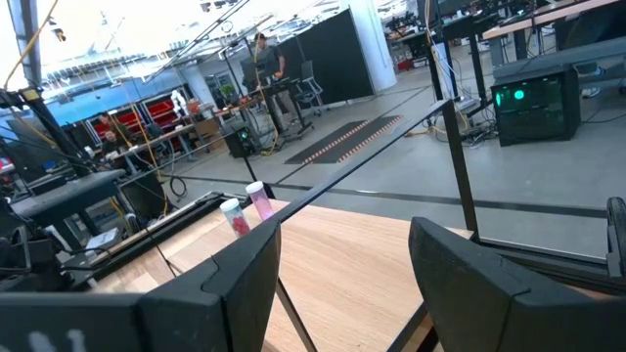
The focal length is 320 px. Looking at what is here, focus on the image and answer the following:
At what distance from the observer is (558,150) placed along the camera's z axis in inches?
79.40

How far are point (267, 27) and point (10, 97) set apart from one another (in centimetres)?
413.0

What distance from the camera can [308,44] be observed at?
4.819 m

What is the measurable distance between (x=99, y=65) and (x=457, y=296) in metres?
5.265

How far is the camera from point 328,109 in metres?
5.287

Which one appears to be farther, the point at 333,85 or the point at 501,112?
the point at 333,85

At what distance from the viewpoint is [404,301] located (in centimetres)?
29.3

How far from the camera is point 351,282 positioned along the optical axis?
33.9 centimetres

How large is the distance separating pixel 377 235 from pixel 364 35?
4.657 m

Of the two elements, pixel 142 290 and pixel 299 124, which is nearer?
pixel 142 290

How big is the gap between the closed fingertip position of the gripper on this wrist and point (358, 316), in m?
0.218

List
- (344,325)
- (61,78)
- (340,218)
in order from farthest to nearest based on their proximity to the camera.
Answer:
1. (61,78)
2. (340,218)
3. (344,325)

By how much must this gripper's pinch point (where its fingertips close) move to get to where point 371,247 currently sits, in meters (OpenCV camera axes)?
(0.057, 0.066, 0.273)

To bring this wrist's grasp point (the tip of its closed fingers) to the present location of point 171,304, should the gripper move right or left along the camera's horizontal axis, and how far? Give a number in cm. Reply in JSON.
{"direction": "left", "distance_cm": 3.0}

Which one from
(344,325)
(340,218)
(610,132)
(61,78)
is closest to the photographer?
(344,325)

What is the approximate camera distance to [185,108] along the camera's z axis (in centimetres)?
460.0

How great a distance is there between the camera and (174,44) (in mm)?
4466

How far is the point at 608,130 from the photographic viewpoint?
2005 millimetres

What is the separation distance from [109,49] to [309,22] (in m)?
2.764

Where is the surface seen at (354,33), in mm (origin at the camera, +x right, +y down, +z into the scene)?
(566, -2035, 4484)

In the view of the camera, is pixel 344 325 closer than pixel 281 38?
Yes

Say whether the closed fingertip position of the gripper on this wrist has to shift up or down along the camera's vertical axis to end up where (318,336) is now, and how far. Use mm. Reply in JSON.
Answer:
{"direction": "down", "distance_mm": 125}

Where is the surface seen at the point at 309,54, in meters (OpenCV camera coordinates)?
(-0.078, -1.890, 4.868)

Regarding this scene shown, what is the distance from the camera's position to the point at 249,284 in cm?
7.3

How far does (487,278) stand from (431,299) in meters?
0.028

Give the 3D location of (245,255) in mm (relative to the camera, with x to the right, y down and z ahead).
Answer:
(-17, 19, 76)

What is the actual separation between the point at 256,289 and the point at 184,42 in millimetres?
5169
